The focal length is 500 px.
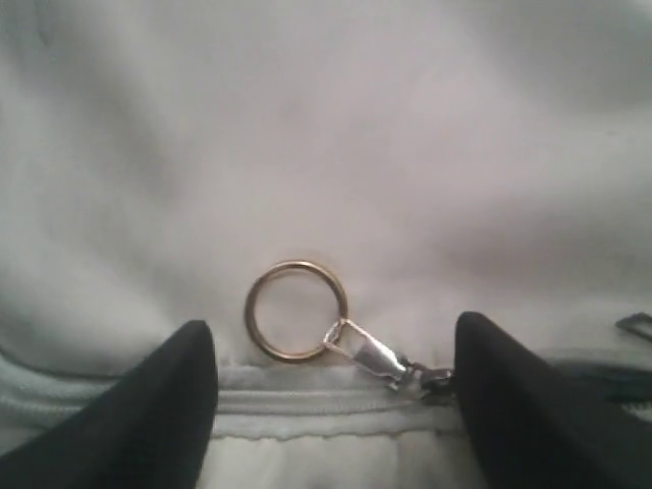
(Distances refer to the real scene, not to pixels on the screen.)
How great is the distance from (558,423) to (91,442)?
6.6cm

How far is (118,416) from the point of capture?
0.08m

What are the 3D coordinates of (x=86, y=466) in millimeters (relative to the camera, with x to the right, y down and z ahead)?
(-31, 31, 65)

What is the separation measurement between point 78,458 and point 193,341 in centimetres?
3.9

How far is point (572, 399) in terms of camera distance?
79 millimetres

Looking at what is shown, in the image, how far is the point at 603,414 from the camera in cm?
7.4

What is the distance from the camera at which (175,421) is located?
3.70 inches

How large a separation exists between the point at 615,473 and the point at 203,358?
7.9 cm

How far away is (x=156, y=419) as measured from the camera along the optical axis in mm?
85

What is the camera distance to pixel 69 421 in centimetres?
7.9

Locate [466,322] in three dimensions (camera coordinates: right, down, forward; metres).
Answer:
(0.031, 0.022, 0.111)

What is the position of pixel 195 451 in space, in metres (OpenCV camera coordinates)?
(-0.027, 0.047, 0.104)

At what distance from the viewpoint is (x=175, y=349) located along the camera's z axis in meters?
0.10

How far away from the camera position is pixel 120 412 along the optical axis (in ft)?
0.26

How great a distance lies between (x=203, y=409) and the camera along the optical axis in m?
0.11

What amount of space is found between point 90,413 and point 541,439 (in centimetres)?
7.0
